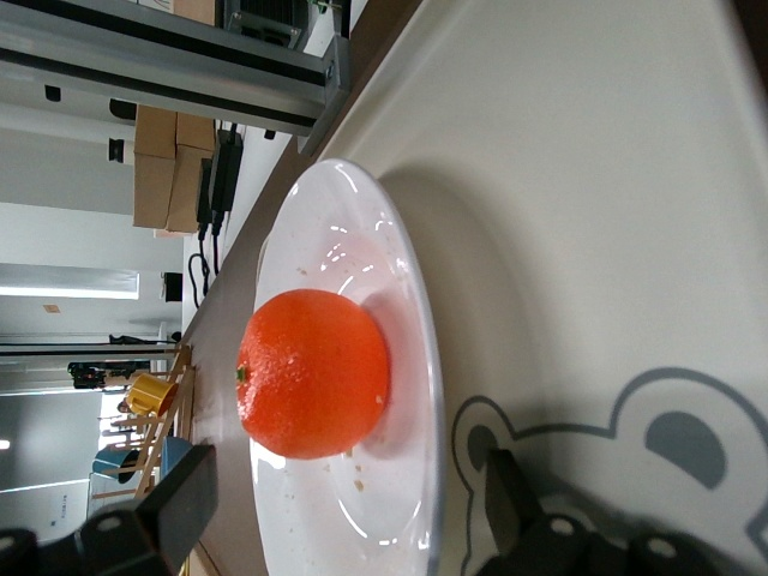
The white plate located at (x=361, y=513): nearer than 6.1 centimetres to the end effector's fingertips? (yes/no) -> no
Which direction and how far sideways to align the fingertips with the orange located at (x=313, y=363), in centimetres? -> left by 1.7 centimetres
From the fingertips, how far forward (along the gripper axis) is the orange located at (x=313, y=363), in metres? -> about 0.018 metres
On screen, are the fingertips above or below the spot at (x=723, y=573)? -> above
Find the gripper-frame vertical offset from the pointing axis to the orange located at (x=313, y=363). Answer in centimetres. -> up by 3.0 centimetres
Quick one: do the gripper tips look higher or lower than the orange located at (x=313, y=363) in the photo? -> lower
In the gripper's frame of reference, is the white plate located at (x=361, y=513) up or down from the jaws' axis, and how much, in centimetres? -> down by 5.5 centimetres
